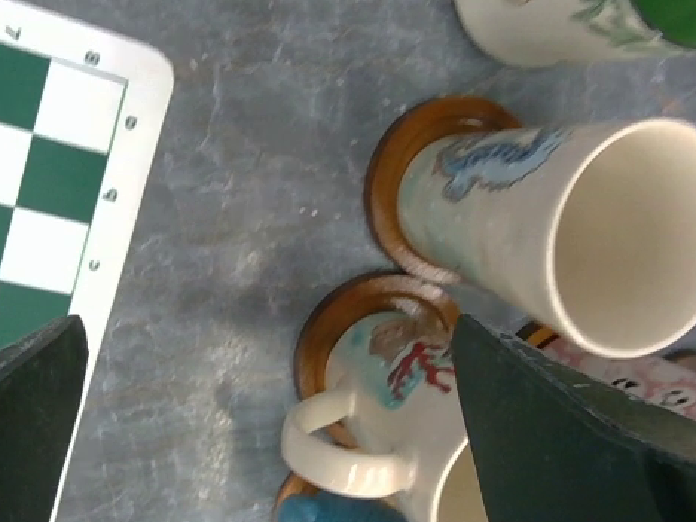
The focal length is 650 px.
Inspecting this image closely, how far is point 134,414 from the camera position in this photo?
344 millimetres

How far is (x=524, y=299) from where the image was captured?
26.7 centimetres

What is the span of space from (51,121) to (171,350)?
0.441 feet

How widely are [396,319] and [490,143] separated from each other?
111 millimetres

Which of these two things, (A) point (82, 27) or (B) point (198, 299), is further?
(B) point (198, 299)

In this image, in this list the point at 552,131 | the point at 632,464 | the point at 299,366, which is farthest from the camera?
the point at 299,366

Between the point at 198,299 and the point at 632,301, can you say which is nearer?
the point at 632,301

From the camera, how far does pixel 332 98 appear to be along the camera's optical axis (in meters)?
0.350

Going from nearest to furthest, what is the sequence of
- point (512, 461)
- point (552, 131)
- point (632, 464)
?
point (632, 464) < point (512, 461) < point (552, 131)

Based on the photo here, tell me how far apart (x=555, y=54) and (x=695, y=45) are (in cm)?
6.3

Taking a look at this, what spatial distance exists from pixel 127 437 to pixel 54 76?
0.194 meters

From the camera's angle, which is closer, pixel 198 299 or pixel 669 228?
pixel 669 228

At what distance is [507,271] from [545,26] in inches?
4.88

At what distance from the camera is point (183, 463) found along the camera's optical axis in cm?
36.1

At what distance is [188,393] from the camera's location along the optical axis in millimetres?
354

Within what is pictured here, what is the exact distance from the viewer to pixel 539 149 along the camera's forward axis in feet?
0.883

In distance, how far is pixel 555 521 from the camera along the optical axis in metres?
0.100

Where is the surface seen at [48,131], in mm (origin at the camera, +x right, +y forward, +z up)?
(-145, 296, 63)

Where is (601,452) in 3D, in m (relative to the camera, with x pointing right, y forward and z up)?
(0.032, 0.086, -0.024)

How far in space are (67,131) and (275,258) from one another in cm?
12.7

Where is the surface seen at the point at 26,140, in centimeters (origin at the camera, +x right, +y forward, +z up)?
(-15.5, 29.3, 5.8)

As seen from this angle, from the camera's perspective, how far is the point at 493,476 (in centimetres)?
12.5

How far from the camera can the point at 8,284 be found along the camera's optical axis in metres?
0.303
